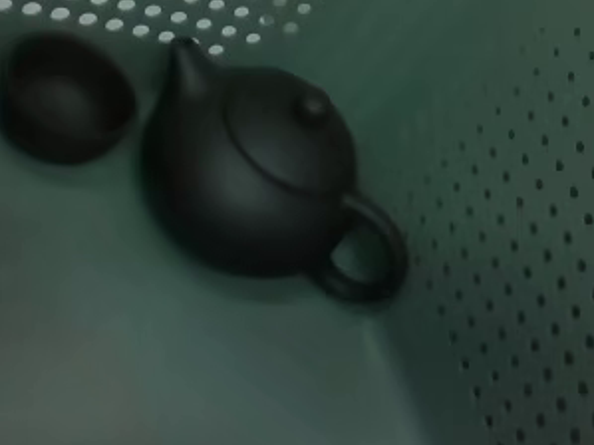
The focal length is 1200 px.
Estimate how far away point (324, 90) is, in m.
0.48
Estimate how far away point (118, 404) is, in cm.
36.4
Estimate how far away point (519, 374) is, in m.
0.40
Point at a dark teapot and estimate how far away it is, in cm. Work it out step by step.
Location: (249, 148)
Edges: (146, 134), (387, 214)
Span in the image = √((387 - 146)² + (214 - 134)²) = 254 px
Real span ≈ 9.2 cm
Depth = focal length × real span / span in the image = 1200 × 9.2 / 254 = 43.5 cm
